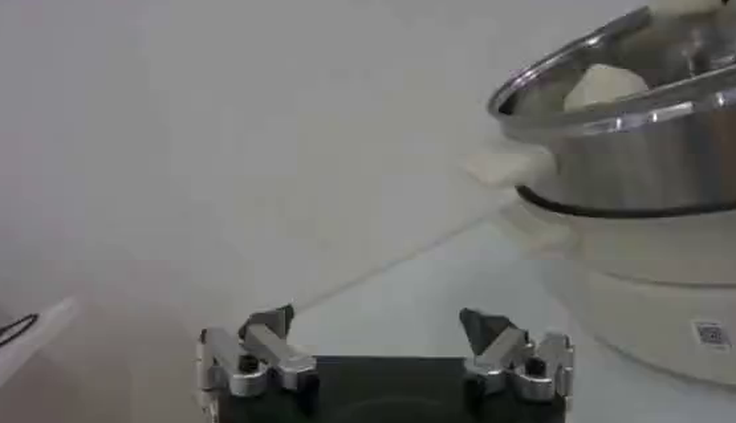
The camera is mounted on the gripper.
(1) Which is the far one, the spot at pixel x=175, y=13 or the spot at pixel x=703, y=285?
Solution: The spot at pixel x=175, y=13.
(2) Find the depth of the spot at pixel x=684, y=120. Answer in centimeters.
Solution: Roughly 22.1cm.
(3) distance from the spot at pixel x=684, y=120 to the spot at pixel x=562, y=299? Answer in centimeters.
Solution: Roughly 27.2cm.
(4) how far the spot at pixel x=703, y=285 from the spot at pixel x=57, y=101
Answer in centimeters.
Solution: Roughly 73.8cm.
